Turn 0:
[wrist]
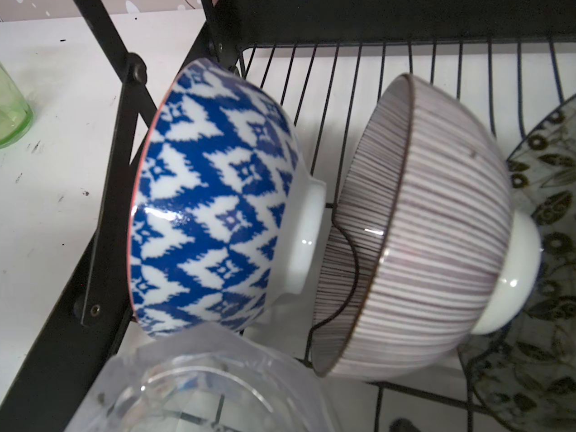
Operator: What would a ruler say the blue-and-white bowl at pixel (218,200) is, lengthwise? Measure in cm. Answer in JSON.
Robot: {"value_cm": 9.1}
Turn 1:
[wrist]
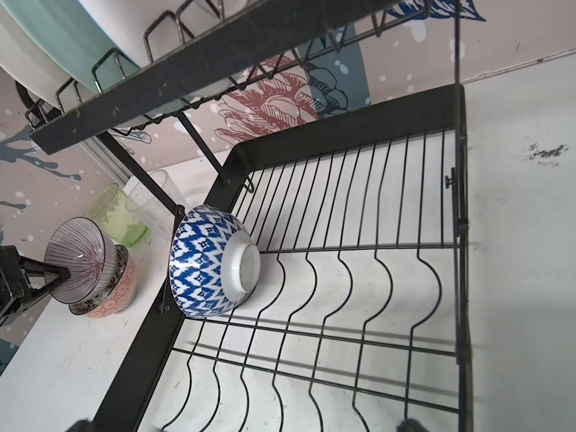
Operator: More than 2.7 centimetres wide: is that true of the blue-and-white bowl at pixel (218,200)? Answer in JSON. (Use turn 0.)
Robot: {"value": true}
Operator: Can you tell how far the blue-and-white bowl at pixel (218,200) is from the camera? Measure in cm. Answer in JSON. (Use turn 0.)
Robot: {"value_cm": 9.4}
